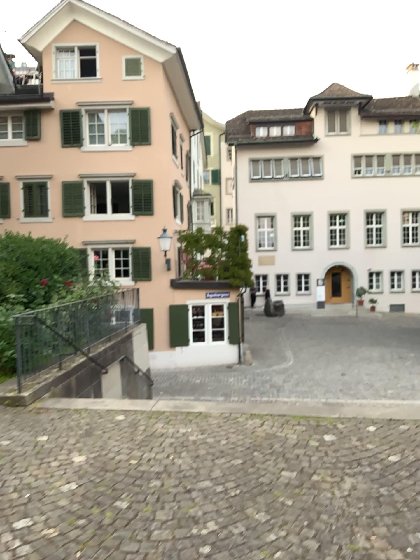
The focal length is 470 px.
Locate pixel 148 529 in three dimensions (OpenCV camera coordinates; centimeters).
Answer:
(-38, 153, 287)

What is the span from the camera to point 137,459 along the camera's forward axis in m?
3.83

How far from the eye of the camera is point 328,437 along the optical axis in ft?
14.0

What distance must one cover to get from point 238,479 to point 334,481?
2.32ft

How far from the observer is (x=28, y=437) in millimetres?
4316

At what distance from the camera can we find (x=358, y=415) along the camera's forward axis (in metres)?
4.78

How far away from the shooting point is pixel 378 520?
9.61 ft

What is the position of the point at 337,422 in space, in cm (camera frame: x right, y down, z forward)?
(124, 142, 464)

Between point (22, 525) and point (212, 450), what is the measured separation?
162 cm

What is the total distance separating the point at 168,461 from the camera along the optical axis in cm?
380

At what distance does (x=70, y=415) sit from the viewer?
4891 millimetres

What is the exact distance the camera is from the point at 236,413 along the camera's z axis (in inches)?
194

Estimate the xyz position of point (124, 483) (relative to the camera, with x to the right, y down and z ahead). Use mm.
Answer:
(-627, 1491, 3428)

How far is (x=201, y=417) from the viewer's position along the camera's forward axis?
4832 mm
